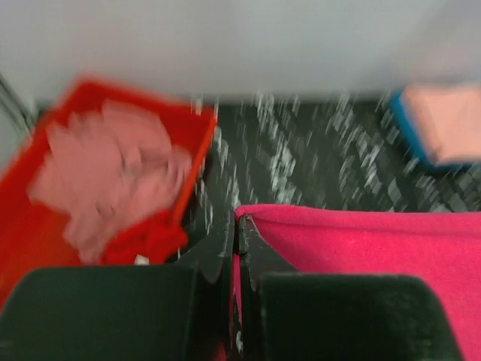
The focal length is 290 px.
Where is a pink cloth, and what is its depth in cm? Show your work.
Pixel: (114, 171)
Opposite edges: (59, 210), (161, 123)
Size in pixels = √((161 − 59)² + (210 − 123)²) = 134 px
Real size ≈ 24.8 cm
Distance = focal length × real size / size in pixels = 290 × 24.8 / 134 = 53.7 cm
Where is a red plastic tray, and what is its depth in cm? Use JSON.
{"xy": [32, 244], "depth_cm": 48.7}
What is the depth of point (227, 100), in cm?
71.0
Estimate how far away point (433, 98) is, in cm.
72.1
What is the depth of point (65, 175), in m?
0.512
